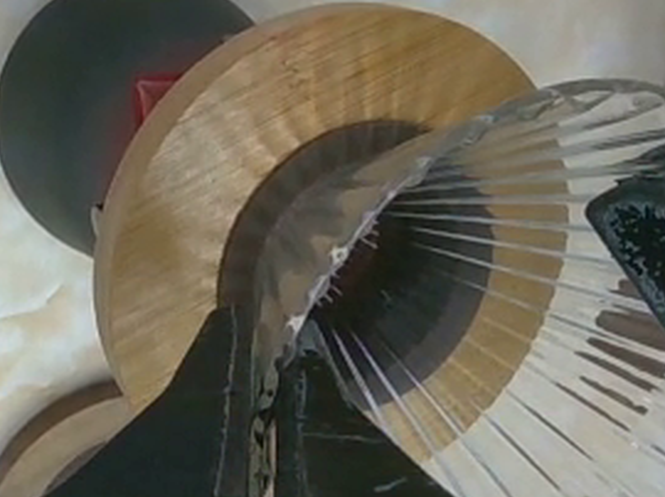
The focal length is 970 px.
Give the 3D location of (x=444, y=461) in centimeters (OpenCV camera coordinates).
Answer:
(2.2, 4.3, 19.7)

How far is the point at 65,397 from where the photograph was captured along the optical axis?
1.057 feet

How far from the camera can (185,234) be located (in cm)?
17.3

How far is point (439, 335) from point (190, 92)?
0.233 ft

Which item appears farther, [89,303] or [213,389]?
[89,303]

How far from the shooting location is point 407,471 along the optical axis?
0.293 ft

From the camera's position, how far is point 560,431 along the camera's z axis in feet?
0.631

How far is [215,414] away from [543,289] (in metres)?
0.104

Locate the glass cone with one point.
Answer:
(518, 306)

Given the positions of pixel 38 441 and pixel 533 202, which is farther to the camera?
pixel 38 441

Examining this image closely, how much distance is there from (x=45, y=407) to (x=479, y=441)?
17.8 cm

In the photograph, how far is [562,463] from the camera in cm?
19.1

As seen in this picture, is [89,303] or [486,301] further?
[89,303]

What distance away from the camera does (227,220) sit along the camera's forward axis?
174 millimetres

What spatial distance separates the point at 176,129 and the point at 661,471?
109mm

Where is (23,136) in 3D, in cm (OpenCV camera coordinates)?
(-9.3, -3.4, 28.3)

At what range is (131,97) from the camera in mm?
284

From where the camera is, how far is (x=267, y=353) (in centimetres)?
12.7
